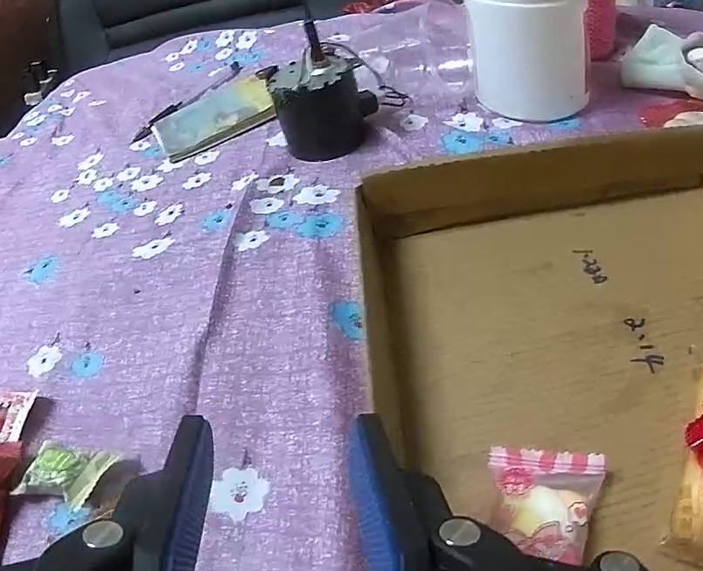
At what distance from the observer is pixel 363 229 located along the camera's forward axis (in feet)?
0.787

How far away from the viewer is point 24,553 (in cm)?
18.4

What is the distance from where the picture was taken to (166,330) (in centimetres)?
26.5

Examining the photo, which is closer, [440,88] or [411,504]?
[411,504]

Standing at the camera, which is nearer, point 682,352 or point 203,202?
point 682,352

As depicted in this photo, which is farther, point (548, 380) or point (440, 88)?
point (440, 88)

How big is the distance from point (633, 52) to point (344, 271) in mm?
283

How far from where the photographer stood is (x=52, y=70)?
1410 millimetres

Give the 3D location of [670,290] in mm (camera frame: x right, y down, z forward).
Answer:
(148, 2, 216)

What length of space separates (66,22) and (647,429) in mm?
1756

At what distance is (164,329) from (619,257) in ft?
0.756

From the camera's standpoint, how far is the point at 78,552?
0.223 feet

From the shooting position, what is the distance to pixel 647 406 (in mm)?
182

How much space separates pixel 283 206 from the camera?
1.052 ft

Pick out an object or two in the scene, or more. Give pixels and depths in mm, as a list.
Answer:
- booklet (210,117): 427 mm
- white jar (526,29): 294 mm
- pink packet (545,500): 152 mm
- cardboard box (531,173): 252 mm
- black pot (316,110): 331 mm

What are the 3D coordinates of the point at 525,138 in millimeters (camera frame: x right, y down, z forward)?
(115, -95, 330)

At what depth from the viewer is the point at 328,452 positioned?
19.8 cm

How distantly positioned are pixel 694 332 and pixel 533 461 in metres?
0.102
